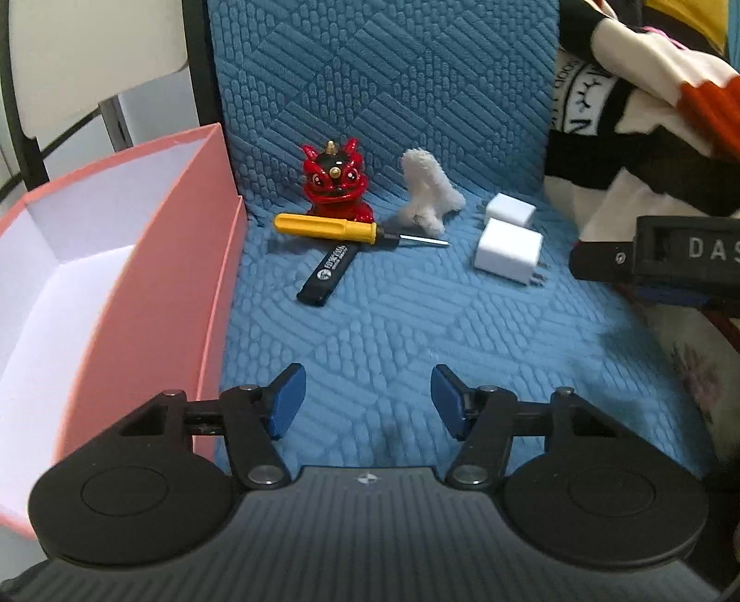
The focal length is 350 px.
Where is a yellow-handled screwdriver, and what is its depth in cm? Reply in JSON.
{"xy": [294, 224], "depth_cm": 30.6}
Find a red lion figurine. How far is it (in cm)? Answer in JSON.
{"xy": [335, 186], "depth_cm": 29.3}
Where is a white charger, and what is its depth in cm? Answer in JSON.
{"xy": [509, 249], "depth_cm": 27.4}
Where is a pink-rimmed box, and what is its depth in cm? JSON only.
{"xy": [139, 310], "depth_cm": 13.7}
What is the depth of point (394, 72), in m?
0.293
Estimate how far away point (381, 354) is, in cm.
23.7
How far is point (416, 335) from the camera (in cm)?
24.8
